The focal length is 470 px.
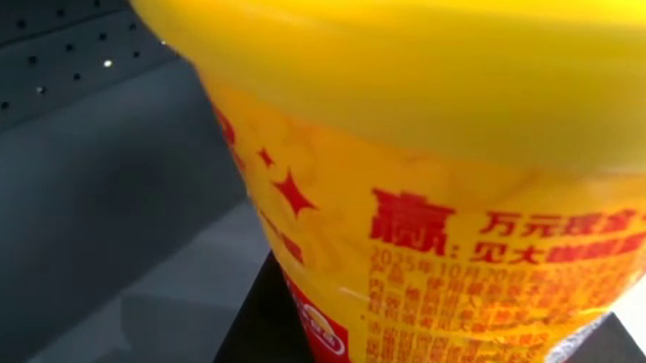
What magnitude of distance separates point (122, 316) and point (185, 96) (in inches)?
7.50

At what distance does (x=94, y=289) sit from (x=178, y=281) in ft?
0.14

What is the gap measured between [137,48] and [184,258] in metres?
0.18

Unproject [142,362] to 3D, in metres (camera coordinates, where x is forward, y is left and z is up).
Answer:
(0.242, 0.089, -0.091)

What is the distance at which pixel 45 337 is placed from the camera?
24.3 centimetres

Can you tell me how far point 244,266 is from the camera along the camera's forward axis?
292 millimetres

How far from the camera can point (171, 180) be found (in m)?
0.33

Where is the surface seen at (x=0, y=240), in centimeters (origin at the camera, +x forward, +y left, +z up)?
(27.6, 17.6, -3.3)

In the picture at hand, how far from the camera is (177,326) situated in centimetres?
25.8

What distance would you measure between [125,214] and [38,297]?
6.6 centimetres

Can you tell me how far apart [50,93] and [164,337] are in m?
0.20

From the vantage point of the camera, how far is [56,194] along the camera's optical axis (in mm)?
304

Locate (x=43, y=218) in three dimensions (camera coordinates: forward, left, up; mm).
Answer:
(290, 161, -22)

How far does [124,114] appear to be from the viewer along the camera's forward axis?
1.188ft

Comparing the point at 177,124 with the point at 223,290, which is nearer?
the point at 223,290

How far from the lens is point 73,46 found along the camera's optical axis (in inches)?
13.25

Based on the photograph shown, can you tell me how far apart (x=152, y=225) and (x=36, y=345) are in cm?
8.7

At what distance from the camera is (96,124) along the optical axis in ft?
1.15

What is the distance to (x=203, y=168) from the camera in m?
0.34
